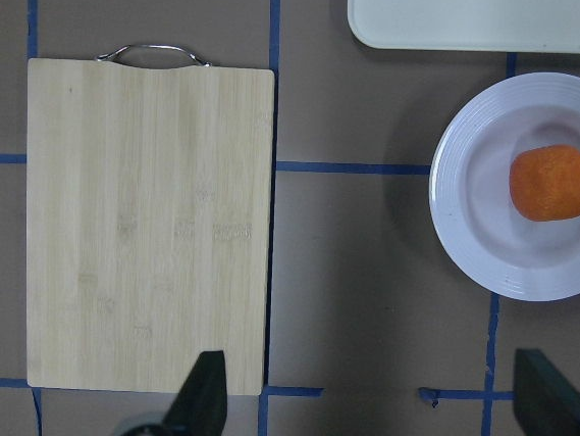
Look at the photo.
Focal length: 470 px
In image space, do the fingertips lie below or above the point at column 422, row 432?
above

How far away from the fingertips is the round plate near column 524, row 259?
0.367 meters

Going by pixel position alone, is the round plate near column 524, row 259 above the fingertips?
yes

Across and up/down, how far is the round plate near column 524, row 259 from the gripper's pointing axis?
right 0.185 meters; down 0.044 meters

